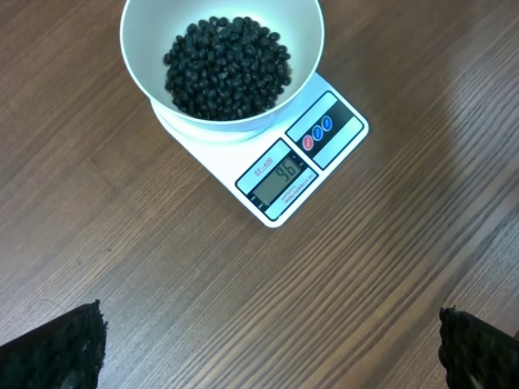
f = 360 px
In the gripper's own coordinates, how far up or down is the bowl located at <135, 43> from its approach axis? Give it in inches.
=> 2.2 up
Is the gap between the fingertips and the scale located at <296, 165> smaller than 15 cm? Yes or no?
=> no
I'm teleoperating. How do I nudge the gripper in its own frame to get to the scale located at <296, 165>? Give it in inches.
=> 0.6 right; 2.3 down; 10.6 forward
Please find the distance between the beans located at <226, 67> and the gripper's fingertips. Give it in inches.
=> 11.6
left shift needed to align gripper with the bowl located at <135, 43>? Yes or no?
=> yes
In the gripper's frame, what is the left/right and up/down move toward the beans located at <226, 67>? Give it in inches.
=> 2.0 left; 1.3 up
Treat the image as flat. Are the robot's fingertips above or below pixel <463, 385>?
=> above
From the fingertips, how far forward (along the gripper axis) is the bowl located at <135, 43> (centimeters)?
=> 25.6
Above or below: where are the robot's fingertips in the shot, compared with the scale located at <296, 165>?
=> below
